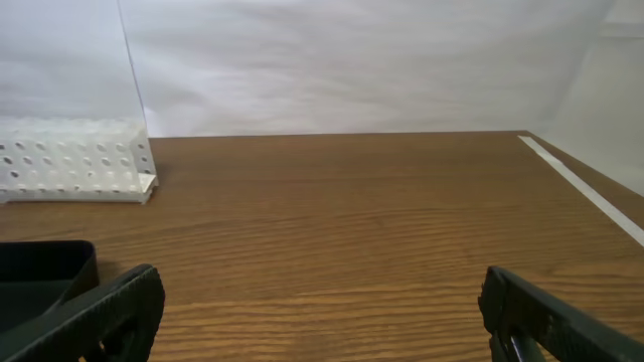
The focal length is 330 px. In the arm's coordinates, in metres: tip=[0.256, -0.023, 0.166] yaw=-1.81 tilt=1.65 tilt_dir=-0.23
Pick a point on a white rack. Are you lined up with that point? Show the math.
White rack: pixel (72, 160)
Where the gripper would land if it went straight down: below the picture
Gap right in the picture ≈ -0.326 m
Gap up in the picture ≈ 0.274 m
Picture right, in the arm's axes = (cos(yaw), sin(yaw)) = (cos(-1.81), sin(-1.81)) = (-0.237, -0.972)
Picture up, in the arm's axes = (-sin(yaw), cos(yaw)) = (0.972, -0.237)
Move = gap right × picture right + gap up × picture up = -0.326 × (-0.237, -0.972) + 0.274 × (0.972, -0.237) = (0.344, 0.252) m
Goal = tip + move = (0.256, -0.023) + (0.344, 0.252) = (0.600, 0.229) m
Distance to move = √(0.344² + 0.252²) = 0.426 m
Lined up (within 0.02 m)? 0.426 ≥ 0.02, so no
